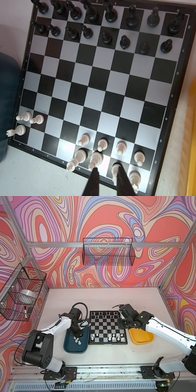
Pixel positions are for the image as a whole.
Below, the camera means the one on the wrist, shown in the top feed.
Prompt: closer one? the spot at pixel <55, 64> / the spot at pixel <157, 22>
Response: Should be the spot at pixel <157, 22>.

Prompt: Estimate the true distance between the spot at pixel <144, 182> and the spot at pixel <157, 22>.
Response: I get 0.227 meters.

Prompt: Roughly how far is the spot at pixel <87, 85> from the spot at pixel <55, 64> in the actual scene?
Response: Around 0.071 meters, point to point.

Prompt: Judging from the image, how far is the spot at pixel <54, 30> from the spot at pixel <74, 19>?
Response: Straight line: 0.039 meters.

